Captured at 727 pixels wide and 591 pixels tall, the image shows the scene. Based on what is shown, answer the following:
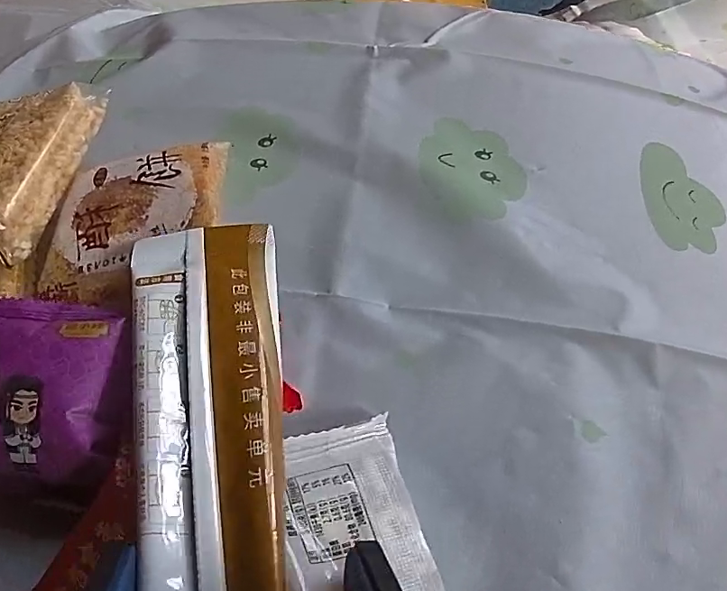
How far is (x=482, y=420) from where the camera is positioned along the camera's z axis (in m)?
0.16

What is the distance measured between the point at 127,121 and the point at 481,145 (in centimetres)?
16.8

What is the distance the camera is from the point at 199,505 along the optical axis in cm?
10.7

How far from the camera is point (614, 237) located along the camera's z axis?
202 millimetres

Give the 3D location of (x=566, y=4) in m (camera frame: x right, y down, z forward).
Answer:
(0.324, -0.445, 0.717)

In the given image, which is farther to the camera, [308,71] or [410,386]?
[308,71]

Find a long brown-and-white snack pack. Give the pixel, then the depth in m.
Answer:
(218, 499), 0.109 m

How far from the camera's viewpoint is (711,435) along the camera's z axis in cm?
15.3

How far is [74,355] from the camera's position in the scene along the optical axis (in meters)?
0.13

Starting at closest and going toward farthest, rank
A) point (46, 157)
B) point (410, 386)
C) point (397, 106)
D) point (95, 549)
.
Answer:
point (95, 549), point (410, 386), point (46, 157), point (397, 106)

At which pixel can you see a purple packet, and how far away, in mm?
(47, 409), 124 mm

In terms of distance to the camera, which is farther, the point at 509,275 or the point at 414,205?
the point at 414,205

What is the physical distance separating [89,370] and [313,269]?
3.34 inches

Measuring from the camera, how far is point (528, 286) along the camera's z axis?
7.36 inches

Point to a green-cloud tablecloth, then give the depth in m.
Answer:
(615,364), 0.169 m

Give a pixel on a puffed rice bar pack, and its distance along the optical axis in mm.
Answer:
(2, 183), 170 mm

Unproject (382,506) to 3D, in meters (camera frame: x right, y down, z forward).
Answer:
(0.006, 0.053, 0.133)

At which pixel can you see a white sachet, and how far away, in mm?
[393, 502], 135 mm

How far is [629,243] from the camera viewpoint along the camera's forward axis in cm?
20.1

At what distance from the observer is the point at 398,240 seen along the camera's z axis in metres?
0.20

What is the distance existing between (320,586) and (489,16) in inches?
12.81

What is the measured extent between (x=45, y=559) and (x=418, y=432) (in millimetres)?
115
